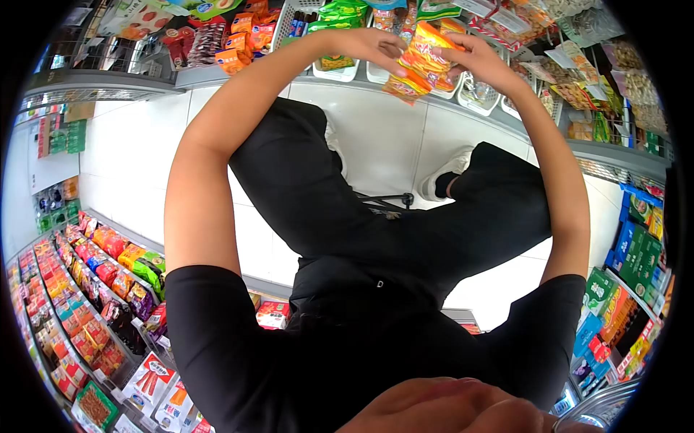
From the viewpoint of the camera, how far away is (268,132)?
267 mm

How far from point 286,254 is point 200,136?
76.8cm

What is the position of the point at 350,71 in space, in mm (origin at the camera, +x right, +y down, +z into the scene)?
(28, -444, 560)

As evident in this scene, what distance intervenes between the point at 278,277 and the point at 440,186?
0.763 meters

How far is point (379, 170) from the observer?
0.753 metres

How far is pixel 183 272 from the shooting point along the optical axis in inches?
6.30

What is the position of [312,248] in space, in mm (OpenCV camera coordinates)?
(-61, 62, 463)

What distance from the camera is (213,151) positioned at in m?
0.202

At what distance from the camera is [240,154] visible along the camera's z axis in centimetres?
27.7

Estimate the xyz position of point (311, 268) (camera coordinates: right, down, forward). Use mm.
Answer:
(-64, 108, 477)

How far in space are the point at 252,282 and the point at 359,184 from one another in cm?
61.6

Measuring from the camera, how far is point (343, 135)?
72.6 centimetres

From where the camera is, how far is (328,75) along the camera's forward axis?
53.6 centimetres

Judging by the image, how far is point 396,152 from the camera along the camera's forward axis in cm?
75.6

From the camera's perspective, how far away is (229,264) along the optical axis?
193mm
